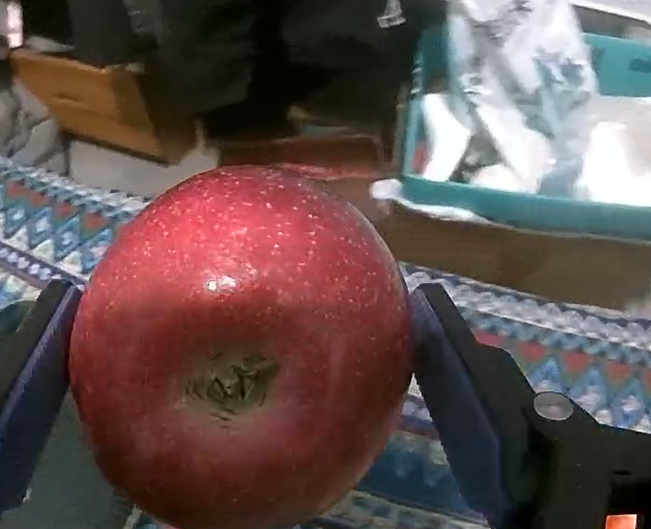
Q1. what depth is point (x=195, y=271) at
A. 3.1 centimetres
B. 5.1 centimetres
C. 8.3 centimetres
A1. C

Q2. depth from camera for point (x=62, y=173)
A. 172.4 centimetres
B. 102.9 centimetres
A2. B

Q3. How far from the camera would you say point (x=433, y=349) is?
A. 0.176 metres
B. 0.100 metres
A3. B

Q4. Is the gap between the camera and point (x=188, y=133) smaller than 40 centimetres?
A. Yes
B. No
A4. B

